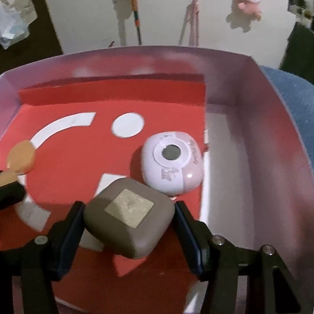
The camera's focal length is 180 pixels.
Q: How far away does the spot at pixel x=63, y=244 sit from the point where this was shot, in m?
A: About 0.069 meters.
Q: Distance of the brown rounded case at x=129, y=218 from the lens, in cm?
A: About 9.9 centimeters.
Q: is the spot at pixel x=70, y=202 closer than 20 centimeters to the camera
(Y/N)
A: Y.
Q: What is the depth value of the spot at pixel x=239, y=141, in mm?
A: About 176 millimeters.
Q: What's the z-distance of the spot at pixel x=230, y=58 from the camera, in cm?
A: About 15.9 centimeters.
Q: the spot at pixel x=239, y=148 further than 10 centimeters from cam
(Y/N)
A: Y.
